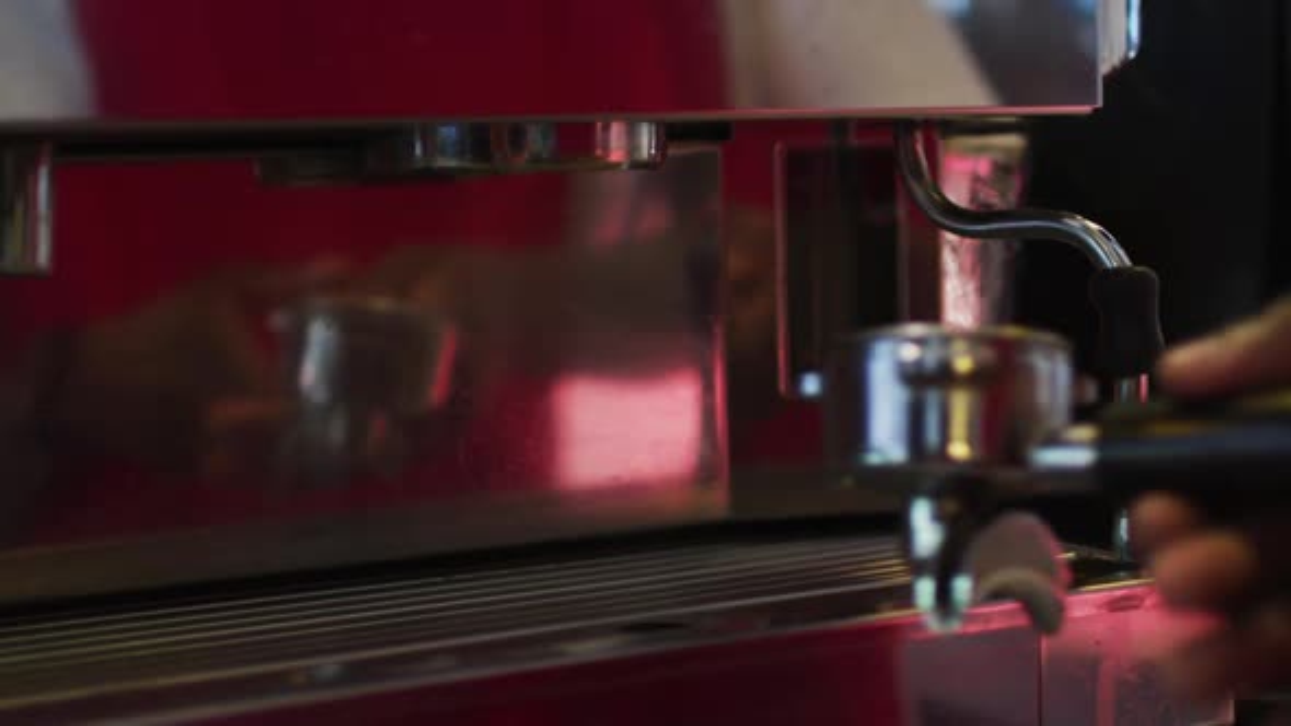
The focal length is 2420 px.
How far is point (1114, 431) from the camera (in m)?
0.744
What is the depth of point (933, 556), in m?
0.764
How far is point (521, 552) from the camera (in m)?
1.146
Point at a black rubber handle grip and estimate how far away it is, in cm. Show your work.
Location: (1127, 320)
Opposite edges: (1125, 267), (1127, 377)
Size in pixels = sqrt((1127 - 1125)**2 + (377 - 267)**2) = 110 px
True size ~ 4.5 cm
Depth = focal length * true size / size in pixels = 2420 * 4.5 / 110 = 99.0 cm
